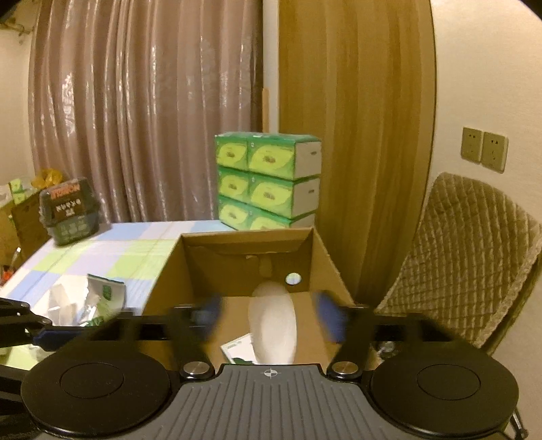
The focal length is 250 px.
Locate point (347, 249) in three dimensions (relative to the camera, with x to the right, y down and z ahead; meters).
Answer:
(0.252, 0.047, 0.796)

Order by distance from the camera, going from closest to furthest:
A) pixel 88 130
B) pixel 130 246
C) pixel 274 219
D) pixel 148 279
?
pixel 148 279, pixel 274 219, pixel 130 246, pixel 88 130

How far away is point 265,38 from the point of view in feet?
3.520

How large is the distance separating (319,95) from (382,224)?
0.449 m

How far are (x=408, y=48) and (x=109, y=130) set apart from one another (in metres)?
1.559

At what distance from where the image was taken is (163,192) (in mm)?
1493

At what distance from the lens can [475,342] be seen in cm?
38.9

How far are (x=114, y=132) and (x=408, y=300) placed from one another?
1.709m

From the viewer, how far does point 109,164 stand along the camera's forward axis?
131.0cm

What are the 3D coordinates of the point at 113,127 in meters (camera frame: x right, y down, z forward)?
(-0.953, -0.652, 1.234)

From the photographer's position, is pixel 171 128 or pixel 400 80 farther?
pixel 171 128

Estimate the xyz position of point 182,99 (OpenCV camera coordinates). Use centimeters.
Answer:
(-51.2, -79.9, 128.2)

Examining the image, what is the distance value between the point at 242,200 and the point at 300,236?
0.261 metres

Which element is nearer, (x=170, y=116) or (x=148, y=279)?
(x=148, y=279)

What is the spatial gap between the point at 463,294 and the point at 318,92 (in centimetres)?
62.6

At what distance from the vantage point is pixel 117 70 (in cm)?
107.9

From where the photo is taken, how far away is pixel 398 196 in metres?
0.733

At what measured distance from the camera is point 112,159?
1308mm

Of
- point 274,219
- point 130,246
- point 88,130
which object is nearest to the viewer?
point 274,219

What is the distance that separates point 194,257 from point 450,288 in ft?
1.978

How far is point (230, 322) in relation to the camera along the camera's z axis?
1.253 feet

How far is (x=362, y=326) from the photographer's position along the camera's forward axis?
8.2cm

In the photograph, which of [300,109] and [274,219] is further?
[300,109]
